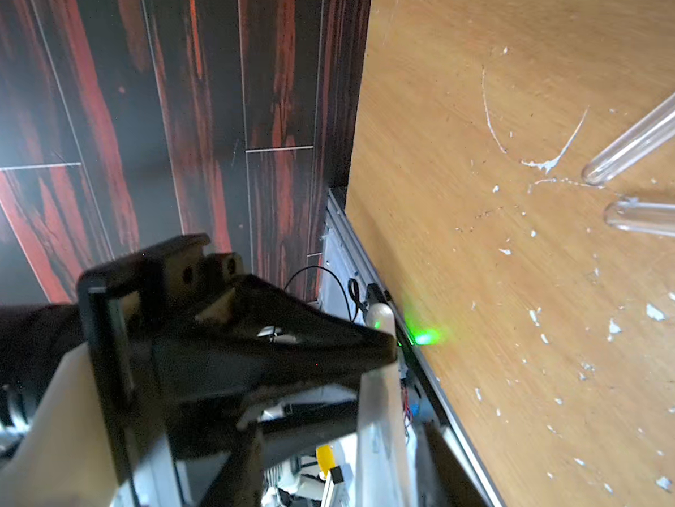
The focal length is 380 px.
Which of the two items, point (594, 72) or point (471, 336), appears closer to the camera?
point (594, 72)

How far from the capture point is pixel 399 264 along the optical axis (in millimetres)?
467

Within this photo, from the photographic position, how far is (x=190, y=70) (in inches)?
19.96

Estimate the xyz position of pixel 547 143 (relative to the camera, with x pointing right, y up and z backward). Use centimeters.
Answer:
(13.5, 6.6, -24.4)

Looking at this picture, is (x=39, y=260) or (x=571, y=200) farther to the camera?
(x=39, y=260)

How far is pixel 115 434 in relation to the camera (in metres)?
0.124

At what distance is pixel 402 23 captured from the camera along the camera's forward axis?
38.4 cm

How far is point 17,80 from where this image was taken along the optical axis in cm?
45.2

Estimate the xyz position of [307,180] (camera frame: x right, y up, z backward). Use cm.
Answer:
(-5.4, 12.5, -68.5)

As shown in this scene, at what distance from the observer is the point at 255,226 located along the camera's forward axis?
708 mm

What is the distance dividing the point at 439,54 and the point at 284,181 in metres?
0.387

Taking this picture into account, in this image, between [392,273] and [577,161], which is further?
[392,273]

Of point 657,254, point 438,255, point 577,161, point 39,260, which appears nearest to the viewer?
point 657,254

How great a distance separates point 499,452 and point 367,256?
29.2cm

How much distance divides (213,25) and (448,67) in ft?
1.084

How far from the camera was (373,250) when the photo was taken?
0.539 metres

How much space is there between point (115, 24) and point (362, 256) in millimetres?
433

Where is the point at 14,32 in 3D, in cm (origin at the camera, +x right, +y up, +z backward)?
(-37.8, 24.1, -42.2)

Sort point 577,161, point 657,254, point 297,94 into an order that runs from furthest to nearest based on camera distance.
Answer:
point 297,94 → point 577,161 → point 657,254

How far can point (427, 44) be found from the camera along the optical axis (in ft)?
1.147

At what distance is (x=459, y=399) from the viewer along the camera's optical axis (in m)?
0.384

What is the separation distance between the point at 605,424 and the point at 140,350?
0.260 metres

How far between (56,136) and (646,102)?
63.2cm
